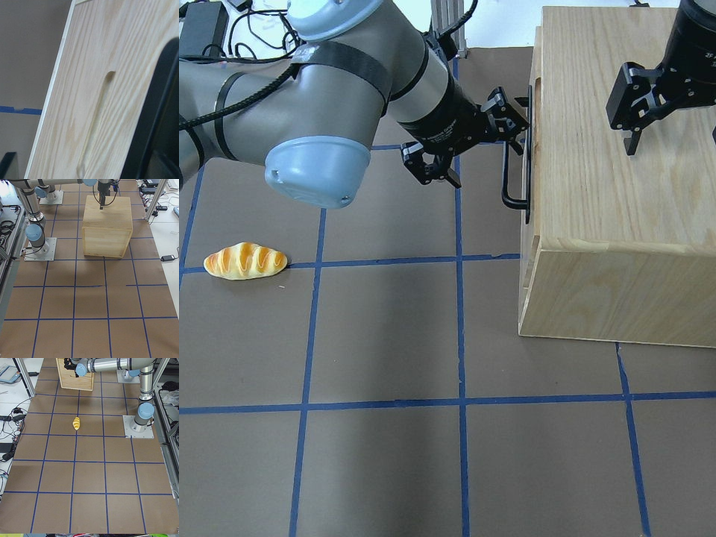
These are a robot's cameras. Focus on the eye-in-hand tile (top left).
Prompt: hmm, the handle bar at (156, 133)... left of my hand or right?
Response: right

